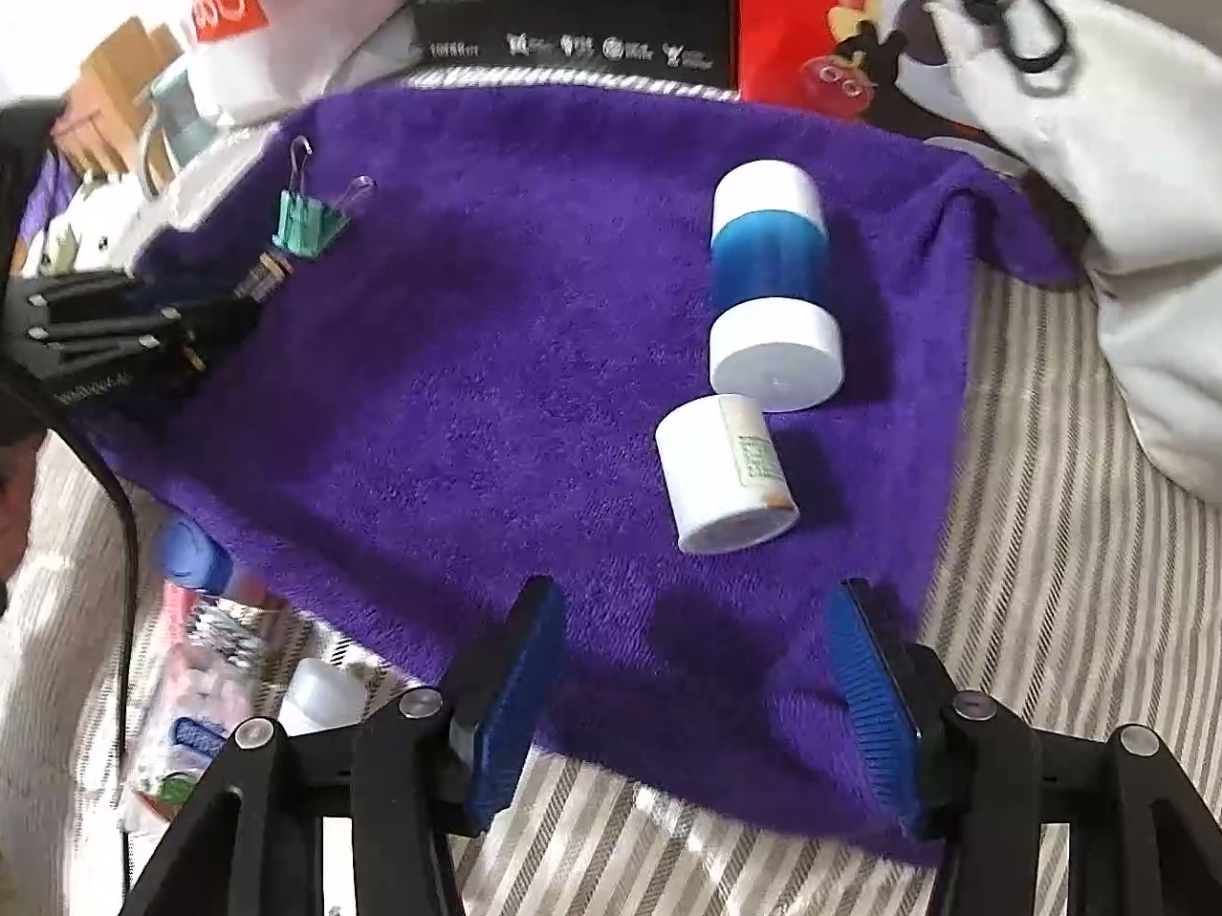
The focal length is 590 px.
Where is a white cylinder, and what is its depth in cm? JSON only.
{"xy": [725, 481], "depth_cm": 13.4}
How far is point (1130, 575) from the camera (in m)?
0.15
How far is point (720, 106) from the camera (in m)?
0.20
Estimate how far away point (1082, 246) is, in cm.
17.6
